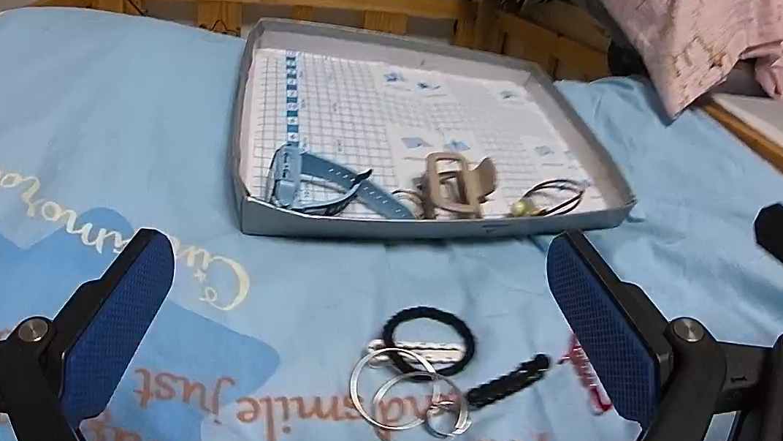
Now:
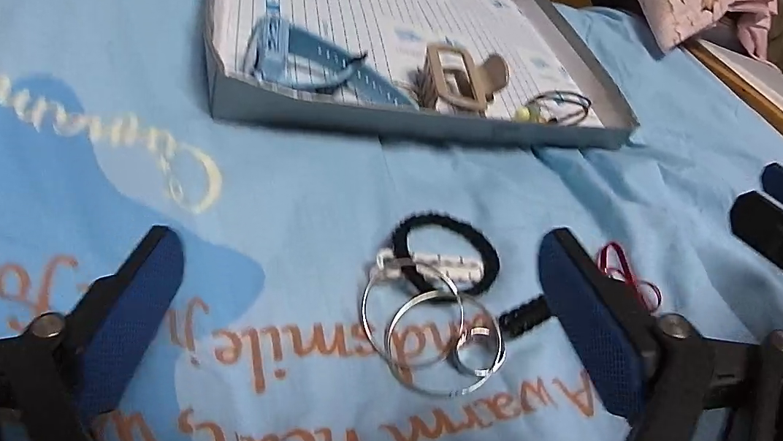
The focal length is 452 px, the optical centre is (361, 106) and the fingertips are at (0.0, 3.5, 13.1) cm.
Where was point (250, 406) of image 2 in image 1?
out of view
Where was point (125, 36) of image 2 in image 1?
[166, 166]
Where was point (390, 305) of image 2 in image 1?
[378, 382]
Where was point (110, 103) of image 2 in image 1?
[157, 226]
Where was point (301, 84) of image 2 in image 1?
[311, 205]
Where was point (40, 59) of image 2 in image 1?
[96, 191]
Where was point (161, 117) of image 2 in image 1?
[198, 234]
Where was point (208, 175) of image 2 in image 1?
[238, 280]
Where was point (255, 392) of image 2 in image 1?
out of view
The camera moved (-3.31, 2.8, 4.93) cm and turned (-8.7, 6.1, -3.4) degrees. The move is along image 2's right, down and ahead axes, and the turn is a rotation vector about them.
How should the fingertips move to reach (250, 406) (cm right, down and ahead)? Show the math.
Same point in image 1: out of view, so can't triangulate
Estimated depth ≈ 12.0 cm
Right of the camera ≈ -3.6 cm
Down from the camera ≈ 9.7 cm
Offset = (right, down, depth) - fingertips = (-3.6, 9.7, 12.0) - (0.0, 3.5, 13.1) = (-3.6, 6.2, -1.1) cm
Between the fingers? no
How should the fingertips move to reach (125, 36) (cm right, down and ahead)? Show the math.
Same point in image 1: (166, 166)
Lens distortion: too large to triangulate
Estimated depth ≈ 23.1 cm
Right of the camera ≈ -13.5 cm
Down from the camera ≈ -4.0 cm
Offset = (right, down, depth) - fingertips = (-13.5, -4.0, 23.1) - (0.0, 3.5, 13.1) = (-13.5, -7.5, 10.0) cm
Between the fingers? no
